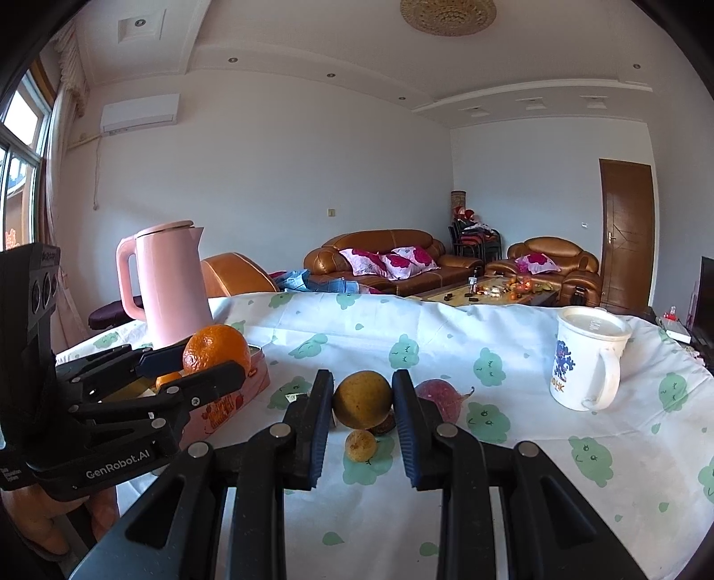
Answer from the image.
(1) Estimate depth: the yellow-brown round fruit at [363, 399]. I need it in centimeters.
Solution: About 10.8 centimeters.
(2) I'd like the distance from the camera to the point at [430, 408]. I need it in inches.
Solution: About 3.7 inches.
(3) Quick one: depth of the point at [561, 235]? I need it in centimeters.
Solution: About 306.9 centimeters.
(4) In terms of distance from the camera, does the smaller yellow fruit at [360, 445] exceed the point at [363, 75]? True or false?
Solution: False.
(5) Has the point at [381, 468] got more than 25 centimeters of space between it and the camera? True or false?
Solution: False.
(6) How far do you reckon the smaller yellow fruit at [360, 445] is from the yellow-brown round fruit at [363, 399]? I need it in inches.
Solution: About 4.6 inches.
